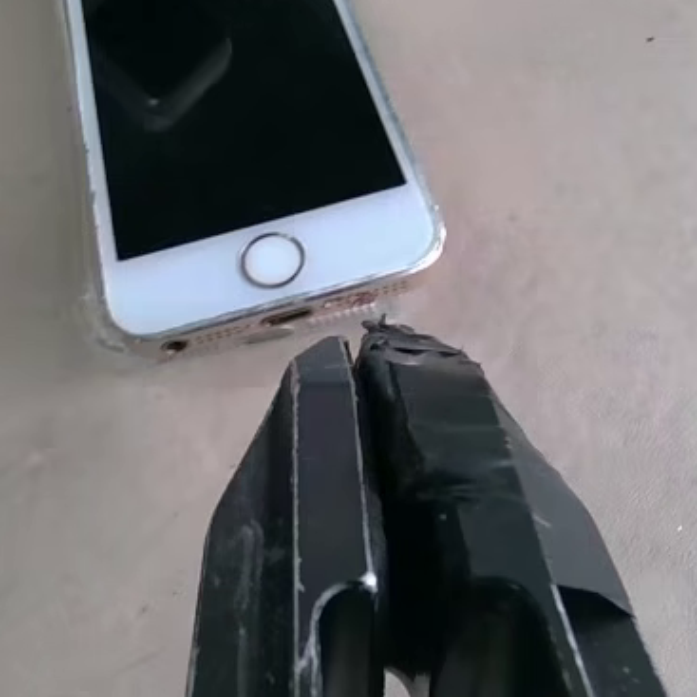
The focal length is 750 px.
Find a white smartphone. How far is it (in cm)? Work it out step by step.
Location: (259, 196)
Edge pixels: (82, 138), (363, 44)
Apparent span = √((363 − 82)² + (138 − 44)²) = 296 px
Real span ≈ 5.7 cm
Distance = focal length × real span / apparent span = 750 × 5.7 / 296 = 14.4 cm
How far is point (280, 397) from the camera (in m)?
0.078
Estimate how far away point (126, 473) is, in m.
0.123
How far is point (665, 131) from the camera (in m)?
0.143
